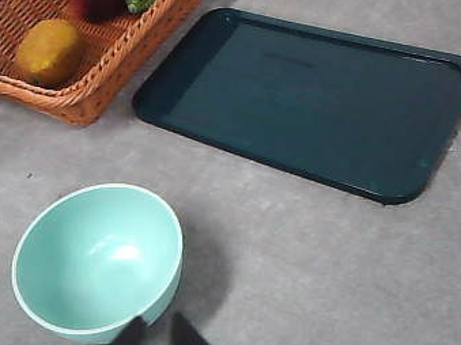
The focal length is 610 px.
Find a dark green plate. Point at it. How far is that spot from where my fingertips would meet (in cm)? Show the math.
Where the fingertips would meet: at (160, 335), depth ≈ 12.3 cm
Dark green plate: at (356, 114), depth ≈ 50.6 cm
Forward = object depth − fingertip depth = 50.6 − 12.3 = 38.3 cm
Right of the fingertips ≈ 16.5 cm
Down from the fingertips ≈ -9.1 cm
Straight-line distance = √(forward² + right² + down²) = √(38.3² + 16.5² + (-9.1)²) = 42.7 cm
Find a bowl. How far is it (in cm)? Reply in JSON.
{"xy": [97, 258], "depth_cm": 45.5}
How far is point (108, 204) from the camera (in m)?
0.44
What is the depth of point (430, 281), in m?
0.41
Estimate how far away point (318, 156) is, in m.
0.49
